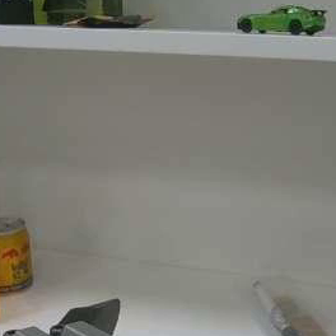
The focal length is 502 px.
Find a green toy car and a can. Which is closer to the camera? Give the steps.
Green toy car: at (281, 19), depth ~ 44.4 cm
Can: at (9, 253), depth ~ 64.6 cm
Comparison: 44.4 < 64.6
Closer: green toy car
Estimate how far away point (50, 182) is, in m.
0.768
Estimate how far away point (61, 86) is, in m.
0.715
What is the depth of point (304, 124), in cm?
65.4
